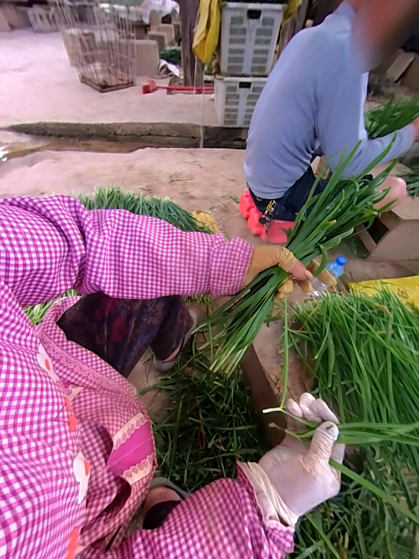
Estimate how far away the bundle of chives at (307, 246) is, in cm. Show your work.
Endpoints: (385, 152), (209, 370)
Physical span ≈ 41.4 cm
Span in the image = √((385 − 209)² + (370 − 152)²) = 280 px
Focal length ≈ 210 px
Distance = focal length × physical span / span in the image = 210 × 41.4 / 280 = 31.1 cm
